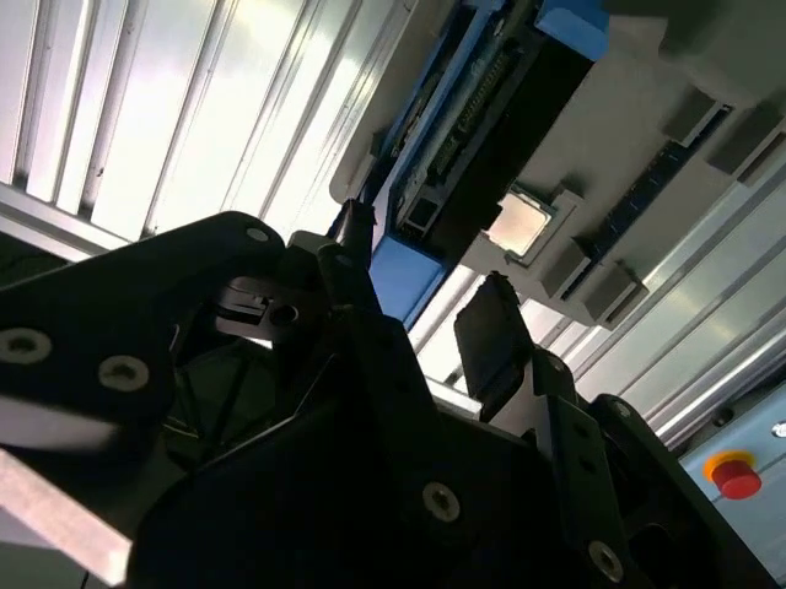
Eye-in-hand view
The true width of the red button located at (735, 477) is 2.6 cm.
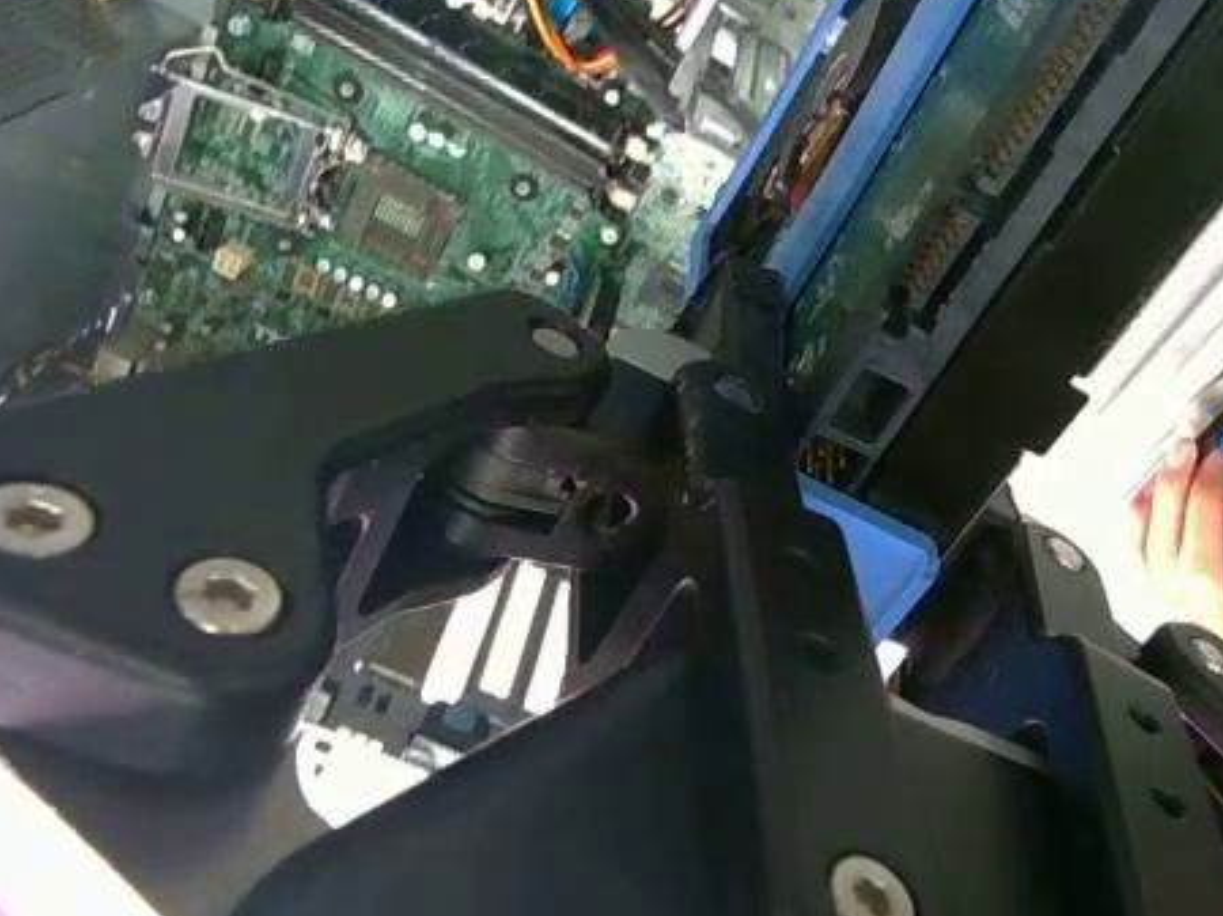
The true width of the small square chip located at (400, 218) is 4.1 cm.
